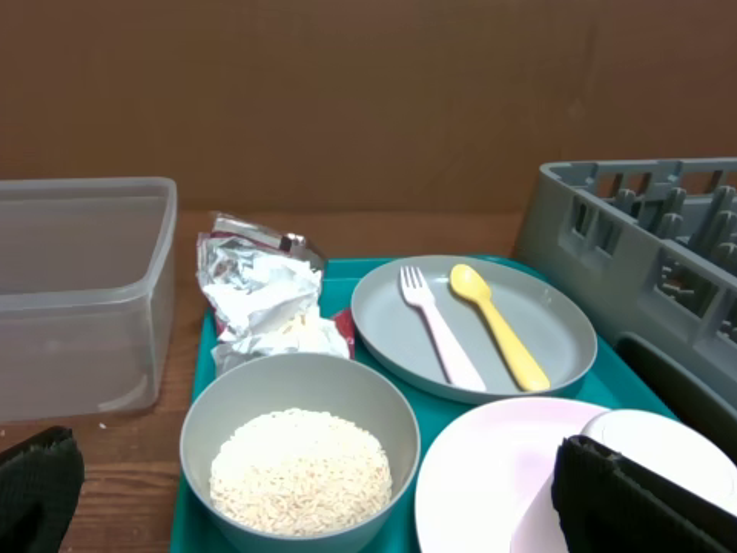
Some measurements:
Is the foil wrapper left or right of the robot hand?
left
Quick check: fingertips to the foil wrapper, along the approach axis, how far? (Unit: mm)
273 millimeters
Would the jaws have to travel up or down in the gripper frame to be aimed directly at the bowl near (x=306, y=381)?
down
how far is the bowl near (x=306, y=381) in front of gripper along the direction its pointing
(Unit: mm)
174 millimeters
